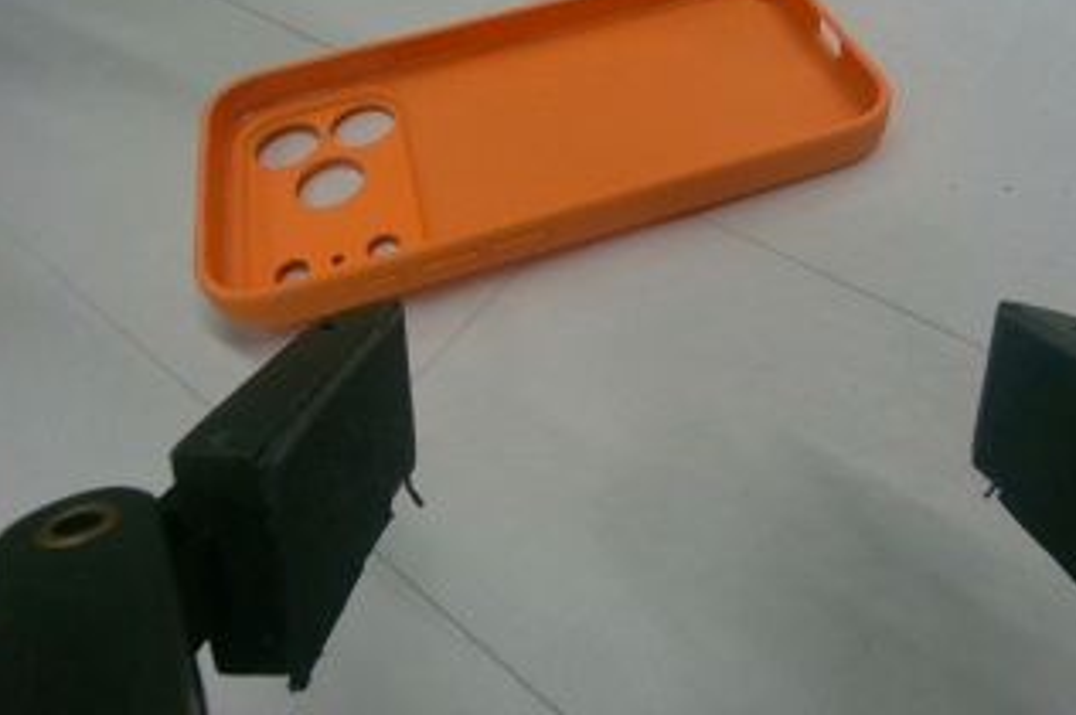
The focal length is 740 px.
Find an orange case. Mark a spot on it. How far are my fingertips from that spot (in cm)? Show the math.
Where the fingertips would meet: pixel (683, 348), depth ≈ 11.2 cm
Orange case: pixel (614, 107), depth ≈ 18.2 cm
Forward = object depth − fingertip depth = 18.2 − 11.2 = 7.0 cm
Right of the fingertips ≈ -1.1 cm
Down from the fingertips ≈ -5.5 cm
Straight-line distance = √(forward² + right² + down²) = √(7.0² + (-1.1)² + (-5.5)²) = 9.0 cm
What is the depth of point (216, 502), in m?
0.063
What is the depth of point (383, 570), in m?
0.125
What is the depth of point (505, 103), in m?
0.186
